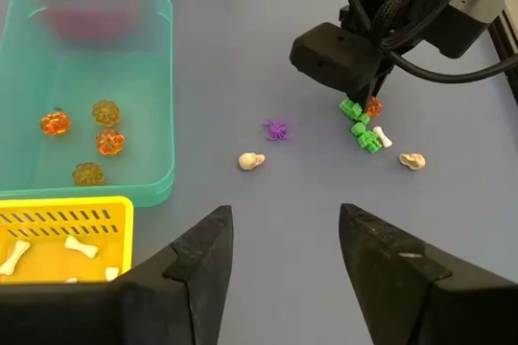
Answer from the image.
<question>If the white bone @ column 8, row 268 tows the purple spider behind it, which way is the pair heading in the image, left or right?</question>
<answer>left</answer>
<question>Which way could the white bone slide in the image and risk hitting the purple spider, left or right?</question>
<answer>right</answer>
